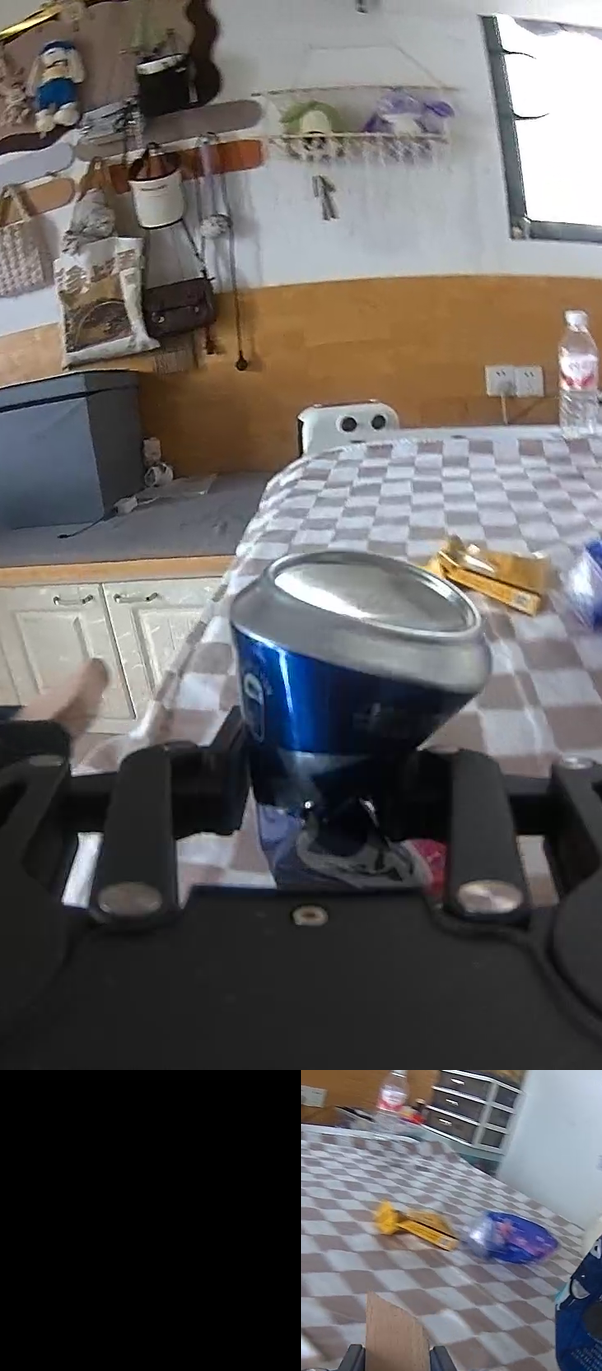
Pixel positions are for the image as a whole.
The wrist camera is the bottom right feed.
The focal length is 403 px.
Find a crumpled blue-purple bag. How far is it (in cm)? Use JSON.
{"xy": [513, 1238], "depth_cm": 50.0}
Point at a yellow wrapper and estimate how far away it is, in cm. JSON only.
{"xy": [416, 1230], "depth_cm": 48.4}
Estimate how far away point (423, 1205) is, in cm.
63.8
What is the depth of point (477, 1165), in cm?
158.2
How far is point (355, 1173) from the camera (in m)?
0.717
